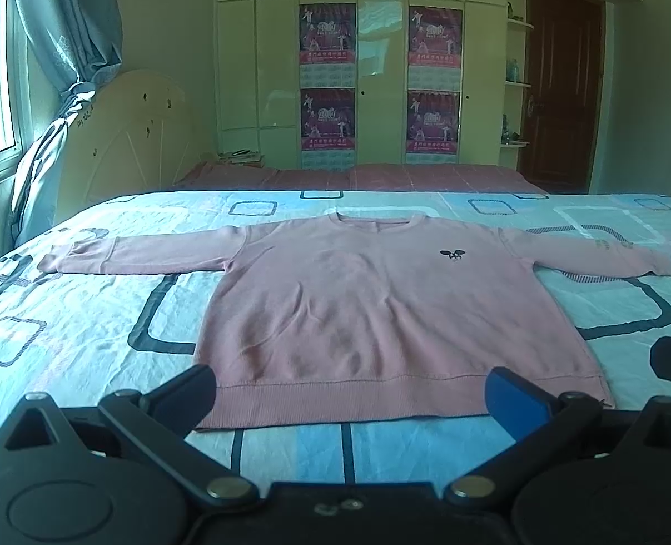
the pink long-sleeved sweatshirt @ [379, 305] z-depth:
2 feet
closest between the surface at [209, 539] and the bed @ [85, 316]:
the surface at [209, 539]
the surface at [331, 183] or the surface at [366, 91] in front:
the surface at [331, 183]
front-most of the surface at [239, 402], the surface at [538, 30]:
the surface at [239, 402]
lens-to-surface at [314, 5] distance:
8 feet
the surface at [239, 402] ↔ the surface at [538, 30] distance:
12 feet
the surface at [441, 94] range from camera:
9 feet
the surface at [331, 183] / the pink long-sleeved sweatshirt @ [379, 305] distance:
6 feet
